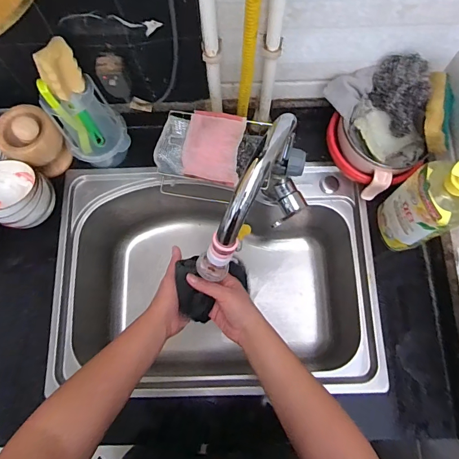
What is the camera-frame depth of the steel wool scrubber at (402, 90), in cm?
62.5
